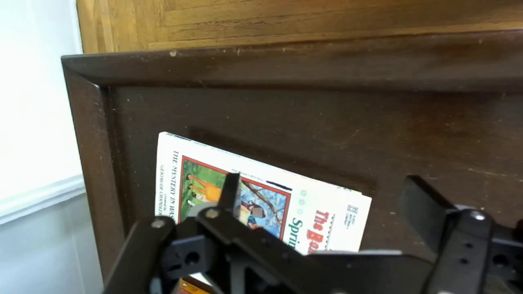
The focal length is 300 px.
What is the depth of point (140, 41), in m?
1.251
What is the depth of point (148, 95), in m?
0.311
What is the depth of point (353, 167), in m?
0.227
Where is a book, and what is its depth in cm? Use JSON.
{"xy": [311, 211], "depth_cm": 23.9}
